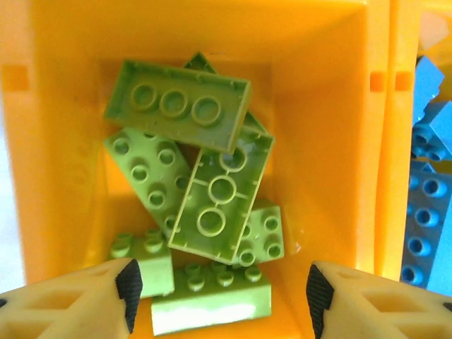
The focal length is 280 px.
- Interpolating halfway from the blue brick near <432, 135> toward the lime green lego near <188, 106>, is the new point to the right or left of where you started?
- left
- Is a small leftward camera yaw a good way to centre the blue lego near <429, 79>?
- no
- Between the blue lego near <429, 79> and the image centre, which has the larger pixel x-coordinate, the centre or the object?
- the object
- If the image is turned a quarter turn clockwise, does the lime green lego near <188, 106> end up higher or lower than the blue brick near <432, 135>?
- higher
